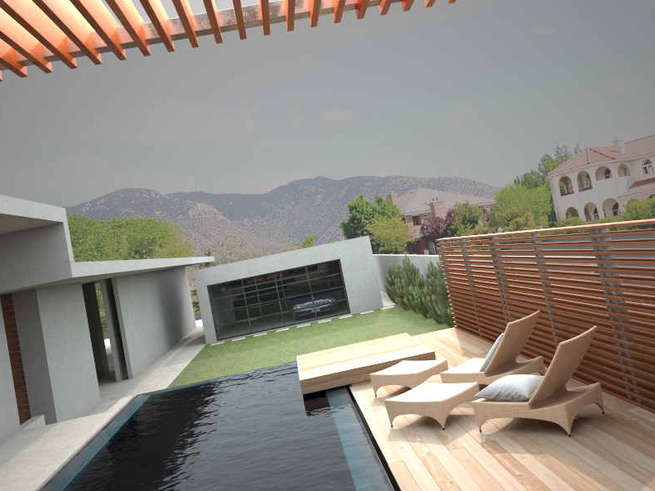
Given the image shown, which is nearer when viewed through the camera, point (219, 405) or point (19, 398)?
point (219, 405)

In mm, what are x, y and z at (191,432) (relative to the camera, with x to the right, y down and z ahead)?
(-1790, 2453, 9937)

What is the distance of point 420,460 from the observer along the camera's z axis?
6.79 m

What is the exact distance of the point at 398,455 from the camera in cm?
707

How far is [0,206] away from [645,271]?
7608mm

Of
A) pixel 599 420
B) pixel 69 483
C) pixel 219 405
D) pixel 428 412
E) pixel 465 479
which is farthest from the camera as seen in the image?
pixel 219 405

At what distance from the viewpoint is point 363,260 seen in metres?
28.2

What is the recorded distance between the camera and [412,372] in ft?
30.9

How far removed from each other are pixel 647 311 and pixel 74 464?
23.1ft

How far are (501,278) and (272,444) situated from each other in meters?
4.24

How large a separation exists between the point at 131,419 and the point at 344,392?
3.61m

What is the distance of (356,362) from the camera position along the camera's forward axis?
1126 centimetres

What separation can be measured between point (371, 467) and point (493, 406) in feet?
4.24

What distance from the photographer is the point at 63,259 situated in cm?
1205

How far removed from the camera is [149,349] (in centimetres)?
2476

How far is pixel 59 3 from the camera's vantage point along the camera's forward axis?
8.80 ft

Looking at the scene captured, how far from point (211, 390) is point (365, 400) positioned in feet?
13.6

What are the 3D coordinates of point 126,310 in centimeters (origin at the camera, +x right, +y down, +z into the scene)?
(-605, 192, 2235)

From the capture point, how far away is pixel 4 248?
1200cm

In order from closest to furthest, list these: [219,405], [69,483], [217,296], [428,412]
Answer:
1. [428,412]
2. [69,483]
3. [219,405]
4. [217,296]

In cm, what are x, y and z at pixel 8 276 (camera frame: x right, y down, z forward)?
(-517, 49, 1200)

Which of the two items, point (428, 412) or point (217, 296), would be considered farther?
point (217, 296)
